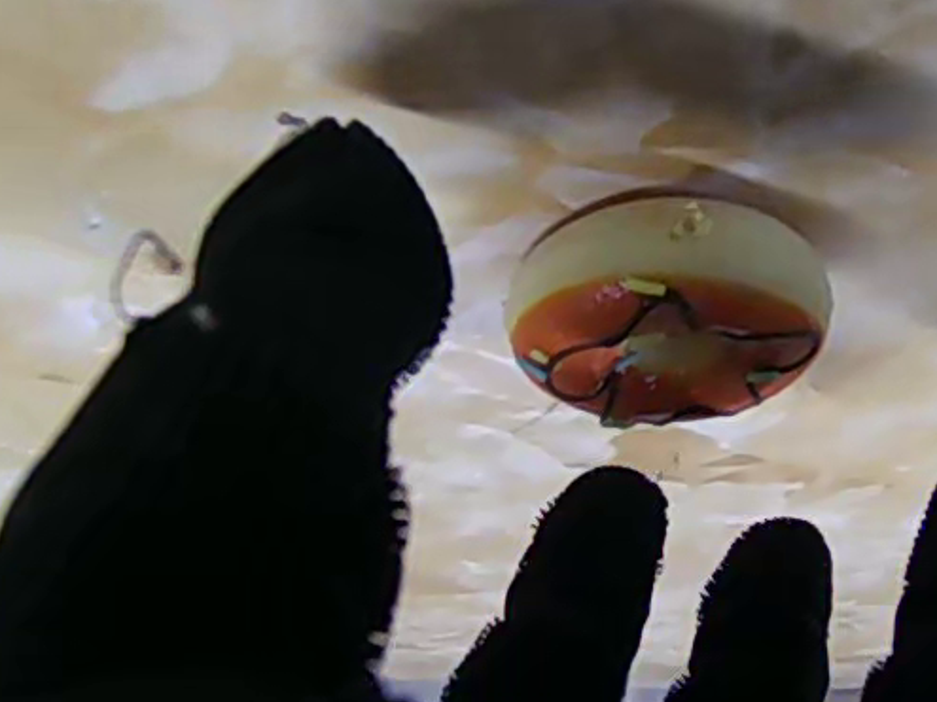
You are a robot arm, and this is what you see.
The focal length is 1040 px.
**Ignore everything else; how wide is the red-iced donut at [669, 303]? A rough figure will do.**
roughly 5 cm

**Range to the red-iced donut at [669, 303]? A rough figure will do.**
roughly 14 cm

